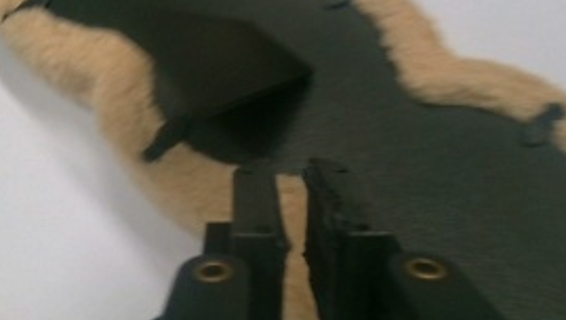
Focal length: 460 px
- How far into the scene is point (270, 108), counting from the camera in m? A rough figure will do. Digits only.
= 0.16
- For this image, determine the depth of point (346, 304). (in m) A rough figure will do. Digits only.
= 0.08
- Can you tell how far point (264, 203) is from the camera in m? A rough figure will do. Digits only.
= 0.08
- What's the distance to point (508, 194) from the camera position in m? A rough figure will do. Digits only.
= 0.15
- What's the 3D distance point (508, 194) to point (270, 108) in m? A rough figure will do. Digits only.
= 0.08
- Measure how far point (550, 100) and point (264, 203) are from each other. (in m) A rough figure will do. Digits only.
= 0.13
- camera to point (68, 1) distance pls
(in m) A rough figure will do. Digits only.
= 0.18
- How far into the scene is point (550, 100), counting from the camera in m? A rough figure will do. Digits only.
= 0.16
